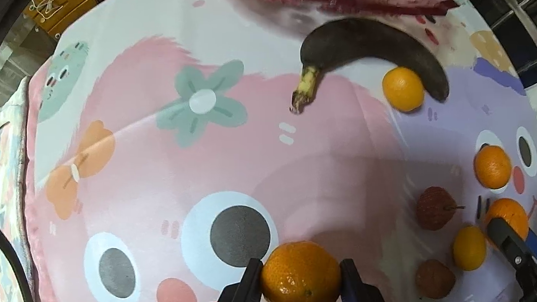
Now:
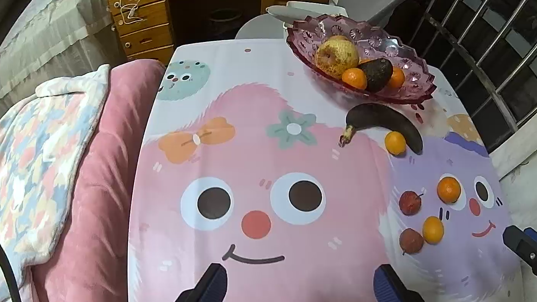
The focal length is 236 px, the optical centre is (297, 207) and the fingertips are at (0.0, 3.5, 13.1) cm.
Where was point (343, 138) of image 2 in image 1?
[298, 97]
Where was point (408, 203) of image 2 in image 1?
[432, 212]
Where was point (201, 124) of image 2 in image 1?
[77, 143]
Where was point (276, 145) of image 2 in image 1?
[175, 145]
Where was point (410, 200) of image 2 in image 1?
[436, 206]
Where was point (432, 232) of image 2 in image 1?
[470, 254]
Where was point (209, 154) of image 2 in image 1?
[91, 194]
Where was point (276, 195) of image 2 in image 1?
[191, 246]
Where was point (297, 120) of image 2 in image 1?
[207, 82]
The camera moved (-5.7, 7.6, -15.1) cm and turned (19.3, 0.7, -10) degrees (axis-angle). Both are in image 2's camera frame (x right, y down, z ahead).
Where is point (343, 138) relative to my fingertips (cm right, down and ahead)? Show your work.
Same point in image 1: (298, 97)
Lens distortion: small
Without the rotation = (298, 97) rotated by (-19.3, -0.7, 10) degrees = (306, 185)
Disparity in y = 185 - 138 = 47 px
Pixels from centre = 185 - 207 = -22 px
Depth = (focal length * move down - pixels from centre * move ahead) / disparity = (236 * 7.6 - (-22) * (-15.1)) / 47 = (1793.6 - 332.2) / 47 = 1461.4 / 47 = 31.1 cm
Right of the camera: about 6.2 cm
Down from the camera: about -9.4 cm
From the fingertips = (right, down, depth) - fingertips = (6.2, -9.4, 31.1) - (0.0, 3.5, 13.1) = (6.2, -12.9, 18.0) cm
Would closing now pinch that exact spot? no
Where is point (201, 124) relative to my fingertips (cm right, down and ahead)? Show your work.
Same point in image 1: (77, 143)
Lens distortion: too large to triangulate
Depth: about 30.4 cm
Right of the camera: about -13.8 cm
Down from the camera: about -11.9 cm
From the fingertips = (right, down, depth) - fingertips = (-13.8, -11.9, 30.4) - (0.0, 3.5, 13.1) = (-13.8, -15.4, 17.3) cm
Would closing now pinch that exact spot? no
